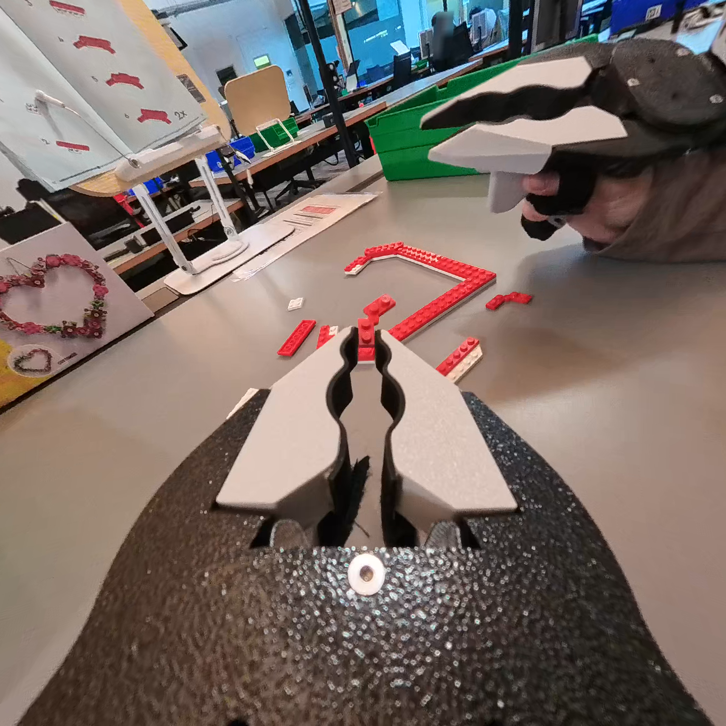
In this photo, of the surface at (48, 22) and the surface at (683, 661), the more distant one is the surface at (48, 22).
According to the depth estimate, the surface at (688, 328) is 0.181 m from the camera.
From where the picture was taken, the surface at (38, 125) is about 0.323 m away.
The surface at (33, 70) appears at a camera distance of 0.329 m.
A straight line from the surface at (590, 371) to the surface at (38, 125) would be 0.561 m long.
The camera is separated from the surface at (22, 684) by 0.151 m.
